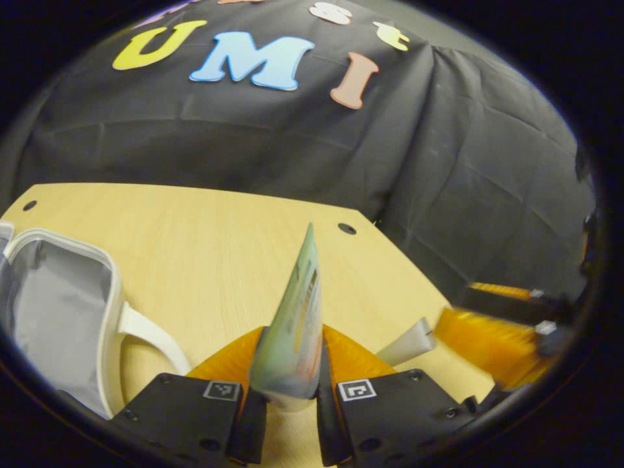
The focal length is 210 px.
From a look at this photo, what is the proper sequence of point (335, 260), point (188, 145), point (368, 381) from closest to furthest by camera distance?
1. point (368, 381)
2. point (335, 260)
3. point (188, 145)

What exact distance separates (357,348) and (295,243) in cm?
34.7

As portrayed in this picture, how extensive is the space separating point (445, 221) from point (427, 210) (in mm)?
106

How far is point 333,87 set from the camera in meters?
0.672

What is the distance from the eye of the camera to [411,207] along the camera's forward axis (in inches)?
31.74

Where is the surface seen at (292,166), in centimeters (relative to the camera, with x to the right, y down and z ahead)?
(-7.7, -31.8, 81.1)

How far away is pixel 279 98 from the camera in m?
0.632

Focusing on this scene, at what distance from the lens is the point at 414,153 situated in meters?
0.748

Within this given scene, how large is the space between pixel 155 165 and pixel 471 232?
4.453 feet

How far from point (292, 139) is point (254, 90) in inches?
11.09

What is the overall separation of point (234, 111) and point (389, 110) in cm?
62.2

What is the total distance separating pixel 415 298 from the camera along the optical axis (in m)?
0.438

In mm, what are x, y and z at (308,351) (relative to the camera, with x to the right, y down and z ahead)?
(0, 69, 92)

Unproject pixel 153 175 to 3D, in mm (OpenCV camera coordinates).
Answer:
(-590, -261, 589)

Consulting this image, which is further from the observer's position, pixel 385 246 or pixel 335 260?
pixel 385 246

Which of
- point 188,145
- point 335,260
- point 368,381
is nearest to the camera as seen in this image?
point 368,381

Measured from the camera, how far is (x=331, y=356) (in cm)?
9.5

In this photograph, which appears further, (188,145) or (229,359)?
(188,145)

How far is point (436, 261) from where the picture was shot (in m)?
0.836

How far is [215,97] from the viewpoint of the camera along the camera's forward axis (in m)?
0.534

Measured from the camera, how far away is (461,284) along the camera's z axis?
825 millimetres

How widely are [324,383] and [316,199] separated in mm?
853

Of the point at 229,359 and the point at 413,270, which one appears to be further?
the point at 413,270
